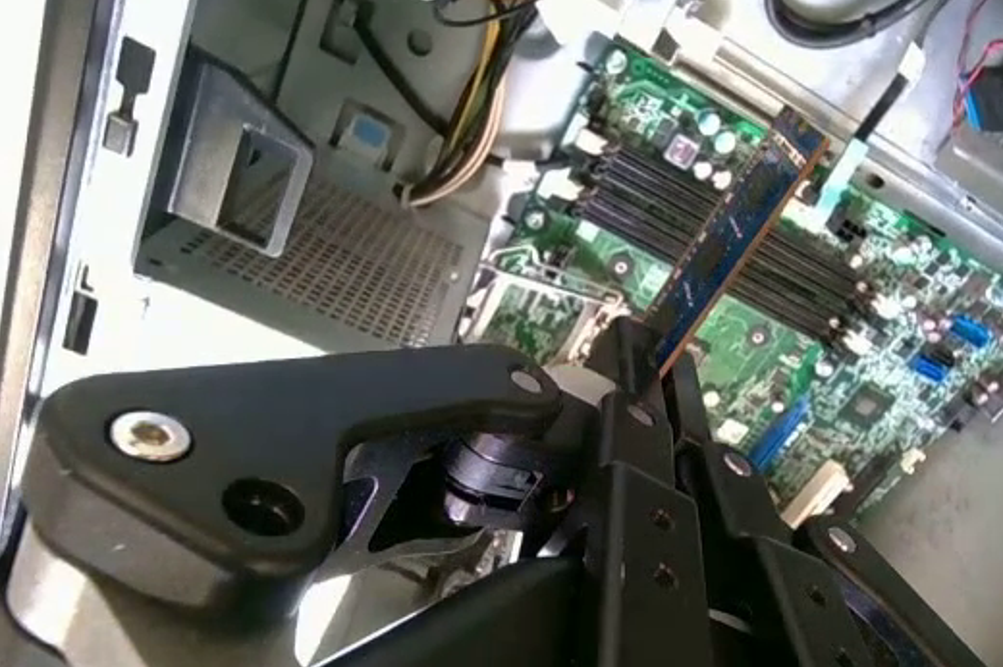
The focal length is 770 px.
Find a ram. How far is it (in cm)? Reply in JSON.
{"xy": [739, 224], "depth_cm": 14.5}
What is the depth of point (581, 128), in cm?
30.4
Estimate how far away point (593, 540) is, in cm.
9.0
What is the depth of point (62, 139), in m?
0.16
